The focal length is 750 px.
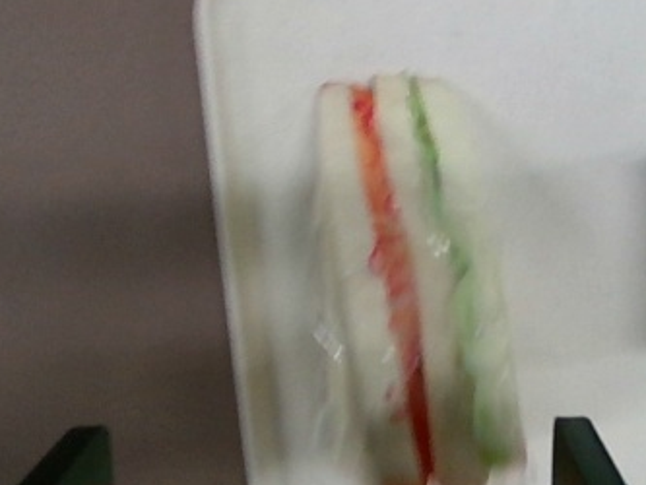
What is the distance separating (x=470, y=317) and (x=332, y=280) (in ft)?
0.151

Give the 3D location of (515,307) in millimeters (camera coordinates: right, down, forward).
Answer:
(76, 26, 291)

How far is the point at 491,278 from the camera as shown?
287mm

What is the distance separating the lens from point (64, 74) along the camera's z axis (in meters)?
0.299

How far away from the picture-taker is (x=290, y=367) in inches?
12.09

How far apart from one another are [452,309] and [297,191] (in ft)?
0.353

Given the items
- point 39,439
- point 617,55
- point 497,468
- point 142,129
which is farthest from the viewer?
point 39,439

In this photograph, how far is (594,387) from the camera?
29.2 centimetres

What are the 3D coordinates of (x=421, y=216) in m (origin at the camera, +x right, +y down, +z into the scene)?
(0.030, -0.008, 0.226)

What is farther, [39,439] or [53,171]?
[39,439]

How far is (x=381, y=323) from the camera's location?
205 millimetres

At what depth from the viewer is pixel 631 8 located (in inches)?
10.36

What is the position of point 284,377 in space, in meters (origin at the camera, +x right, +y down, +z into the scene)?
(-0.014, 0.053, 0.308)

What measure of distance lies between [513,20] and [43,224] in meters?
0.197

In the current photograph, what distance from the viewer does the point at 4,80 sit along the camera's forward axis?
0.303 meters

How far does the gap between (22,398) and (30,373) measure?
11mm

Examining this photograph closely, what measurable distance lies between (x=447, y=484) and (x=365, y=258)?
0.067 m

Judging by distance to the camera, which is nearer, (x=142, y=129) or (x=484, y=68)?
(x=484, y=68)

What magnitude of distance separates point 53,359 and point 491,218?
182 mm

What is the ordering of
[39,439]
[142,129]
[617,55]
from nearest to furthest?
[617,55], [142,129], [39,439]

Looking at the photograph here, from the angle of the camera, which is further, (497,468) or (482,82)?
(482,82)

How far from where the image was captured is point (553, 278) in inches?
11.29

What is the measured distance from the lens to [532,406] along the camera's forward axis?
0.298 metres
